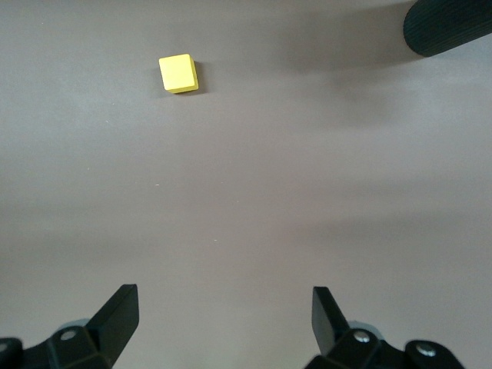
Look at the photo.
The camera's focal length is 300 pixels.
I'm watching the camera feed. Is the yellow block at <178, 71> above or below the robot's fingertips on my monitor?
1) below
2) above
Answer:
2)
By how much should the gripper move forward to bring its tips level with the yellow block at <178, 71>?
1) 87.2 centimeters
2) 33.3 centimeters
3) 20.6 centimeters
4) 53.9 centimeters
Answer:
2)
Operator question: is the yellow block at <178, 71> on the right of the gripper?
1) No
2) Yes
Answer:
1)
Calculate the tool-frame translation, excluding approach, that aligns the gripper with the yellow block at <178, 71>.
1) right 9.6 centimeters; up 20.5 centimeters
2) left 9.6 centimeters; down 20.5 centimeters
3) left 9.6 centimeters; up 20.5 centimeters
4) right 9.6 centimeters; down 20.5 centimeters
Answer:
3)
